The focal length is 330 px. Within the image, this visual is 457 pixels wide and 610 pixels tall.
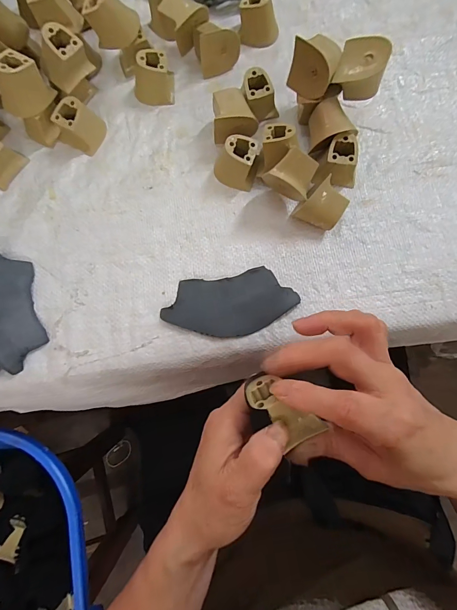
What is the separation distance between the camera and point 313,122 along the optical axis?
1.096ft

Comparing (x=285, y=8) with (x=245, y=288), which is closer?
(x=245, y=288)

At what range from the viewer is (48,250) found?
1.098ft

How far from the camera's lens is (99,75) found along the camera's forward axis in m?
0.380

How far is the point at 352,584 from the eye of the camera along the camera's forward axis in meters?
0.251

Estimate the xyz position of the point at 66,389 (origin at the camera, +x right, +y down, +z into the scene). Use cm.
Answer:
(-15.6, 8.2, 31.6)

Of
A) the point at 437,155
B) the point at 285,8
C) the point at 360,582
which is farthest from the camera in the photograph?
the point at 285,8

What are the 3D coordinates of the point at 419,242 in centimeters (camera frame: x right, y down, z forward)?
(19.1, -6.2, 32.8)

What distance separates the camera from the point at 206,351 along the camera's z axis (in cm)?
31.2

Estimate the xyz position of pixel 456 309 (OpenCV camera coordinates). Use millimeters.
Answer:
(219, 5, 314)

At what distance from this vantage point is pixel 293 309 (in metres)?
0.318

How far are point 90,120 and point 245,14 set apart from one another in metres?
0.208

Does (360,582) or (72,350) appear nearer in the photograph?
(360,582)

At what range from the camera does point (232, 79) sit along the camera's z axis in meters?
0.368

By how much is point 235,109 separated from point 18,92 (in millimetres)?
212

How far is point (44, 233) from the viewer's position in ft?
1.108

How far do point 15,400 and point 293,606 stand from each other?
0.970ft

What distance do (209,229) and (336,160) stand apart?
0.138 m

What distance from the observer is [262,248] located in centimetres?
33.1

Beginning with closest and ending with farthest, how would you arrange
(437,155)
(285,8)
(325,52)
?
(325,52) → (437,155) → (285,8)

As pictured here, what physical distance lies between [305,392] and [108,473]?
3.145 feet

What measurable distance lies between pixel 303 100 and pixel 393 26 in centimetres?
17.2
